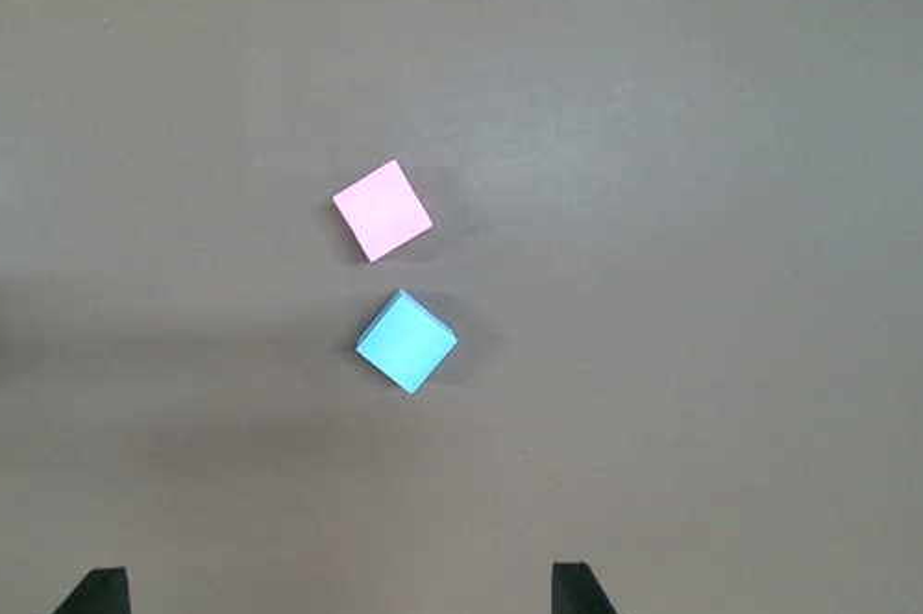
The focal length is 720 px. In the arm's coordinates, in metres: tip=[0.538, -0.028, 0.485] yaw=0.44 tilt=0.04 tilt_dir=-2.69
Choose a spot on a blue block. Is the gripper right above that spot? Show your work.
Blue block: at (407, 341)
Spot straight below the gripper: (391, 328)
Error right in the image: about 0.013 m
Error up in the image: about -0.010 m
Image right, in the arm's axes = (cos(yaw), sin(yaw)) = (cos(0.44), sin(0.44)) = (0.905, 0.426)
Image up, in the arm's axes = (-sin(yaw), cos(yaw)) = (-0.426, 0.905)
Move = error right * image right + error up * image up = 0.013 * (0.905, 0.426) + (-0.010) * (-0.426, 0.905) = (0.016, -0.004) m
Target = tip + move = (0.538, -0.028) + (0.016, -0.004) = (0.554, -0.032) m
Distance to move = sqrt(0.016^2 + (-0.004)^2) = 0.016 m
Lined up (within 0.02 m)? 0.016 < 0.02, so yes
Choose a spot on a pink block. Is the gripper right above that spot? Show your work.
Pink block: at (381, 211)
Spot straight below the gripper: (391, 328)
Error right in the image: about -0.007 m
Error up in the image: about 0.096 m
Image right, in the arm's axes = (cos(yaw), sin(yaw)) = (cos(0.44), sin(0.44)) = (0.905, 0.426)
Image up, in the arm's axes = (-sin(yaw), cos(yaw)) = (-0.426, 0.905)
Move = error right * image right + error up * image up = -0.007 * (0.905, 0.426) + 0.096 * (-0.426, 0.905) = (-0.047, 0.084) m
Target = tip + move = (0.538, -0.028) + (-0.047, 0.084) = (0.491, 0.056) m
Distance to move = sqrt((-0.047)^2 + 0.084^2) = 0.096 m
Lined up (within 0.02 m)? 0.096 >= 0.02, so no
